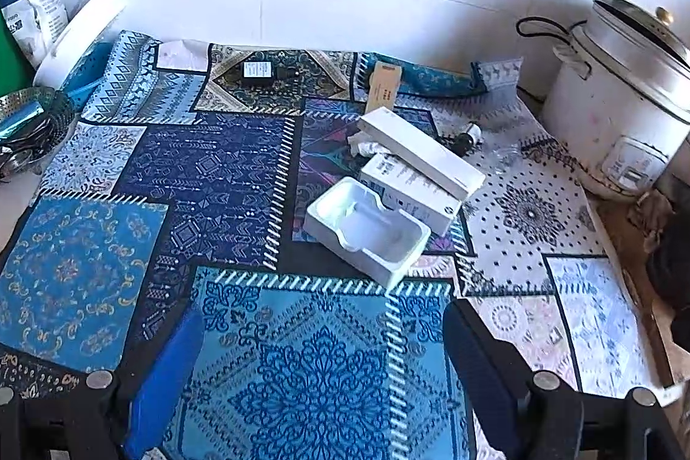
In real life, the white tray at (368, 235) is about 0.111 m long.
Between the patchwork cloth at (92, 290) and the rice cooker at (626, 102), the one closer to the camera is the patchwork cloth.
